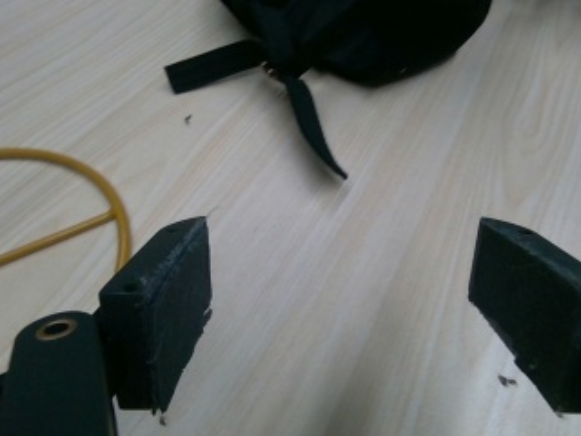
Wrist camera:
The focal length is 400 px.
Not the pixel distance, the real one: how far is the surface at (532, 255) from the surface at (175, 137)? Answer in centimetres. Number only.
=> 19.0
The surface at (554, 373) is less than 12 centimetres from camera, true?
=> Yep
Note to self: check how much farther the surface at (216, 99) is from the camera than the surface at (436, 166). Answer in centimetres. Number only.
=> 3.9
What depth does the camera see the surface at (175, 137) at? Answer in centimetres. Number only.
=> 22.1
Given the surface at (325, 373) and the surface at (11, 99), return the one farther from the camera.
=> surface at (11, 99)
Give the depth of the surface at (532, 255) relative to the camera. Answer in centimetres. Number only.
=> 7.7
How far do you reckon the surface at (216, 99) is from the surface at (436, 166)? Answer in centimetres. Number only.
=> 13.4
